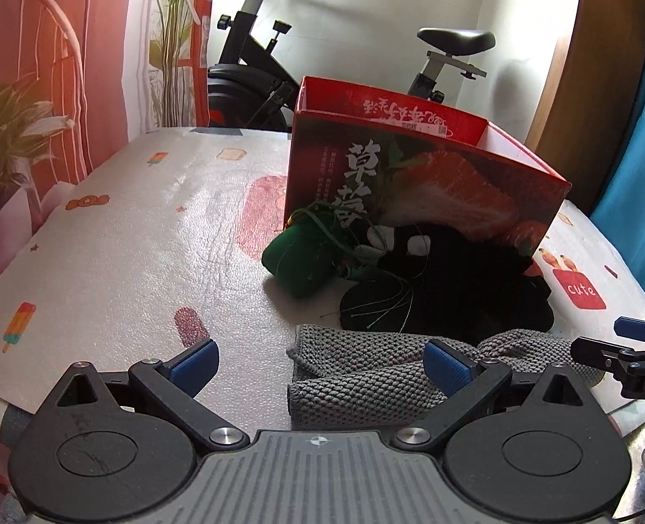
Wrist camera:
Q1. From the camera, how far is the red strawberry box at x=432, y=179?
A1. 271 millimeters

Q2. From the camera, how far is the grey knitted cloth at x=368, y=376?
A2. 172 millimeters

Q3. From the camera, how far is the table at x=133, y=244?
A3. 271 millimeters

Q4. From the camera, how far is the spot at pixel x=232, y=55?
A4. 786 millimeters

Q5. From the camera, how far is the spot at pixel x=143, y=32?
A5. 381 millimeters

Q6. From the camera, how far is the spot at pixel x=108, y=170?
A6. 375 millimeters

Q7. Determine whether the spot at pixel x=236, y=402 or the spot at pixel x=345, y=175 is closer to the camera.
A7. the spot at pixel x=236, y=402

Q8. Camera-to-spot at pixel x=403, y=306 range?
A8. 242 millimeters

